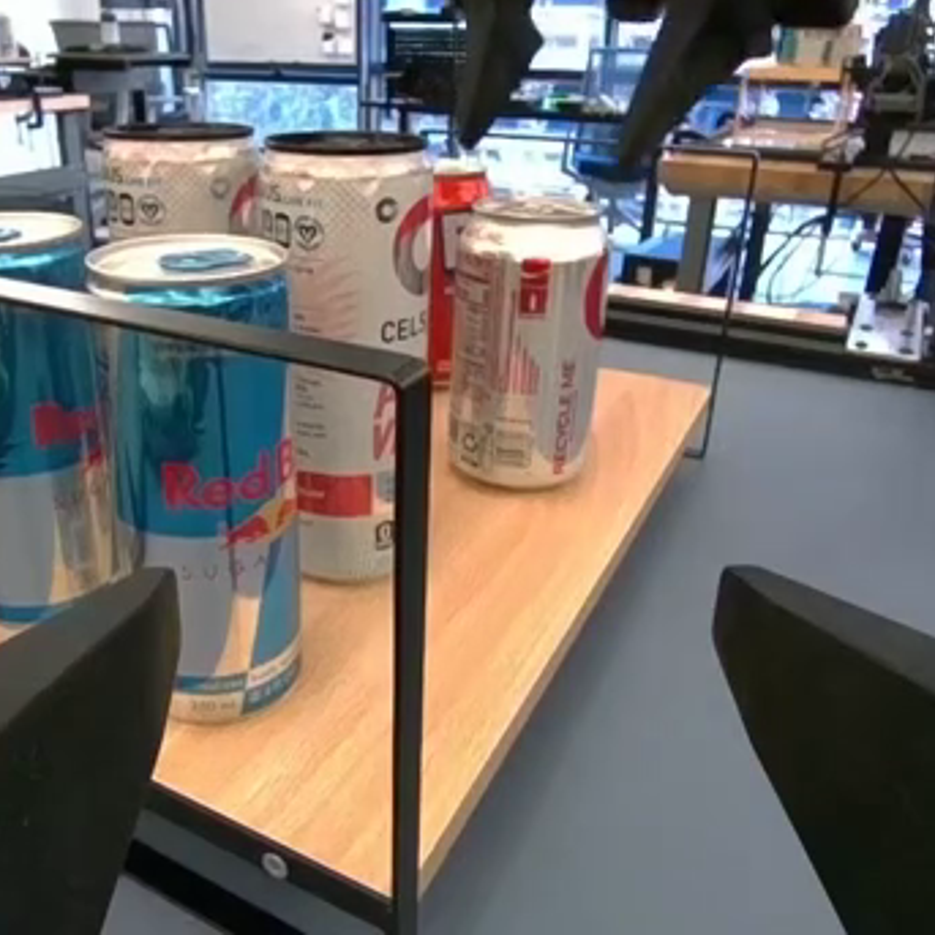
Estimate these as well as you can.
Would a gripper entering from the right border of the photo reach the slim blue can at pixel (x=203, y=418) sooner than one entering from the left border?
no

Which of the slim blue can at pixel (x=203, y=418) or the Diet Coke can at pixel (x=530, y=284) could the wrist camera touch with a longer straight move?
the Diet Coke can

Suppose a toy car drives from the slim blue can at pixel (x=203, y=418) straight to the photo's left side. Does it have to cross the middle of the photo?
no

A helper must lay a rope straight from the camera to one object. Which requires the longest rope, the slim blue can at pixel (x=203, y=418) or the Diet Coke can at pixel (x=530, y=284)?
the Diet Coke can

